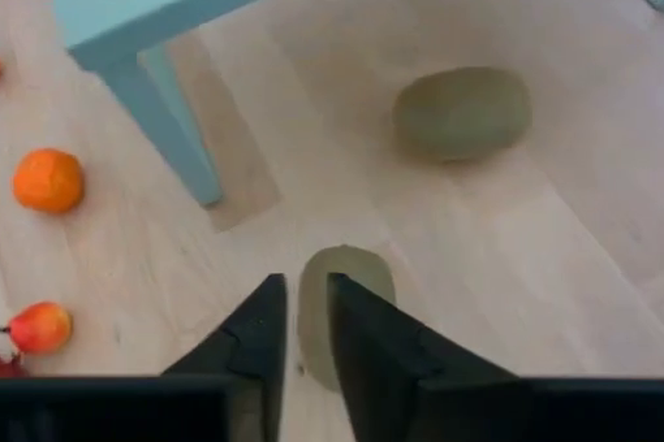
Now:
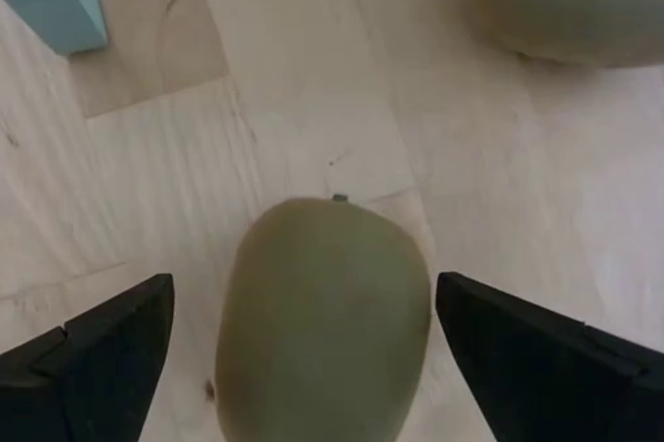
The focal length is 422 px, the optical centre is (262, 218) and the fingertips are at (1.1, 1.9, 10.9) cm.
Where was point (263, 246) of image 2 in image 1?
[309, 271]
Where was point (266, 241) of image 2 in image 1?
[312, 270]
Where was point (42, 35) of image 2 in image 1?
[198, 199]
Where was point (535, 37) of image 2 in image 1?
[435, 151]
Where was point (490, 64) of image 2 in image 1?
[421, 170]
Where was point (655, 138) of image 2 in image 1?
[533, 187]
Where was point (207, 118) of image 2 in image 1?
[275, 223]
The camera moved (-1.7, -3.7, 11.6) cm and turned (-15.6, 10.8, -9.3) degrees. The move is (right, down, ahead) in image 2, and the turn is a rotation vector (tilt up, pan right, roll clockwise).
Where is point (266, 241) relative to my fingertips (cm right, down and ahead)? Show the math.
Same point in image 1: (312, 270)
Lens distortion: small
With the camera's turn undone = (312, 270) rotated by (15.6, -10.8, 9.3) degrees = (232, 155)
Parallax in y = 155 − 241 = -86 px
Pixels from centre = 155 − 218 = -63 px
Depth = (focal length × move down − pixels from centre × move ahead) / parallax = (422 × (-3.7) − (-63) × 11.6) / (-86) = (-1561.4 − (-730.8)) / (-86) = -830.6 / (-86) = 9.7 cm
Right of the camera = (x − centre x) × depth / focal length = (266 − 262) × 9.7 / 422 = 0.1 cm
Down from the camera = (y − centre y) × depth / focal length = (241 − 218) × 9.7 / 422 = 0.5 cm
From the fingertips = (right, down, depth) − fingertips = (0.1, 0.5, 9.7) − (1.1, 1.9, 10.9) = (-1.0, -1.4, -1.2) cm
Between the fingers? maybe
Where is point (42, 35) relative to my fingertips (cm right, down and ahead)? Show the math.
Same point in image 1: (198, 199)
Lens distortion: small
With the camera's turn undone = (198, 199) rotated by (15.6, -10.8, 9.3) degrees = (121, 57)
Parallax in x = 121 − 42 = 79 px
Pixels from centre = 121 − 262 = -141 px
Depth = (focal length × move right − pixels from centre × move ahead) / parallax = (422 × (-1.7) − (-141) × 11.6) / 79 = (-717.4 − (-1635.6)) / 79 = 918.2 / 79 = 11.6 cm
Right of the camera = (x − centre x) × depth / focal length = (42 − 262) × 11.6 / 422 = -6.0 cm
Down from the camera = (y − centre y) × depth / focal length = (35 − 218) × 11.6 / 422 = -5.0 cm
From the fingertips = (right, down, depth) − fingertips = (-6.0, -5.0, 11.6) − (1.1, 1.9, 10.9) = (-7.1, -6.9, 0.7) cm
Between the fingers? no
